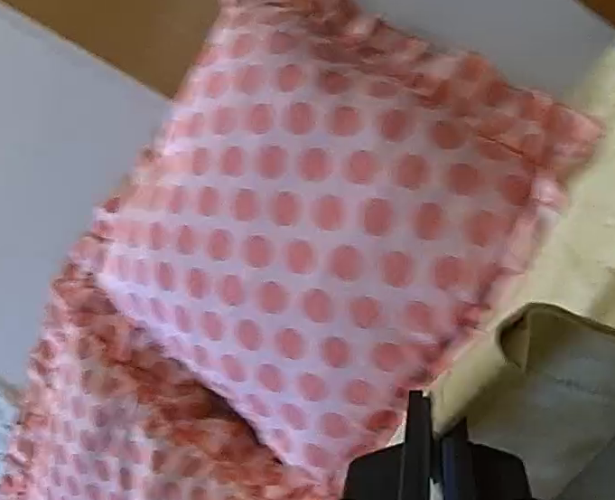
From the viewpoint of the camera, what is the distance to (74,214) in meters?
0.684

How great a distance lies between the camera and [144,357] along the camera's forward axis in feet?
2.122

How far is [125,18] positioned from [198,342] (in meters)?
0.402

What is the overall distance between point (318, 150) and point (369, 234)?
0.082 metres

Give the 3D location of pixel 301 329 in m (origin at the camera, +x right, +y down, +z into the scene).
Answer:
(-0.006, 0.065, 0.455)

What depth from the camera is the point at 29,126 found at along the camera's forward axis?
0.675m

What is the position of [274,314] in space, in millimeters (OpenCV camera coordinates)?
(-29, 53, 464)

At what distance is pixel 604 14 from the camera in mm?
533

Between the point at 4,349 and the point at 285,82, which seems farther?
the point at 4,349

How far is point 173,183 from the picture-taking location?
0.521m

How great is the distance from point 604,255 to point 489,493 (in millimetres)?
216

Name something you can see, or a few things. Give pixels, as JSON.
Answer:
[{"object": "pant leg", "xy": [582, 376]}]

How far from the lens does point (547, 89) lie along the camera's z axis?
0.569 m

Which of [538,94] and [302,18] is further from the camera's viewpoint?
[302,18]

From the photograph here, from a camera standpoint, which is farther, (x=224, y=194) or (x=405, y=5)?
(x=405, y=5)

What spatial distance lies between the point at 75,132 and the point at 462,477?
0.693m

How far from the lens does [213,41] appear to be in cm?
52.2

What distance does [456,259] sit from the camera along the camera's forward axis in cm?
40.2
